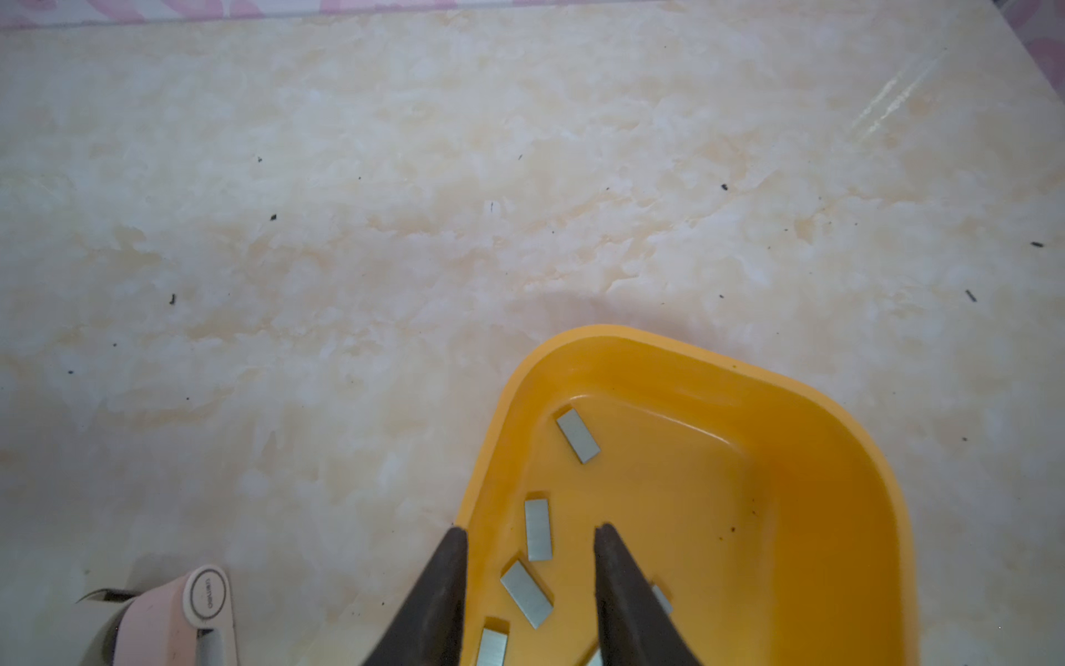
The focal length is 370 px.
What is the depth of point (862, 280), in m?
0.247
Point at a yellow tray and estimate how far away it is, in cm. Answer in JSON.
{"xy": [741, 482], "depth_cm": 20.4}
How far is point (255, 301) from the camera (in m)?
0.249
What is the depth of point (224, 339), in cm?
24.0
